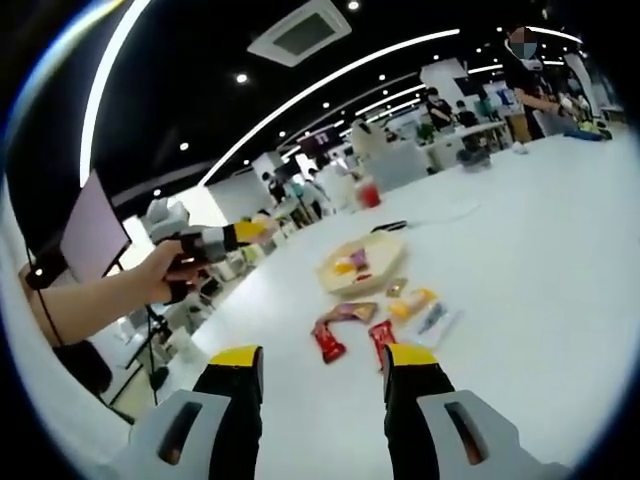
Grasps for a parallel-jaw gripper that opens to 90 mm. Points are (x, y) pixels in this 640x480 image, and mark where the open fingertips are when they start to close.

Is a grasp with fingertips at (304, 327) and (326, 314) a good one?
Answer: No

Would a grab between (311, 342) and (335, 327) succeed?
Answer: Yes

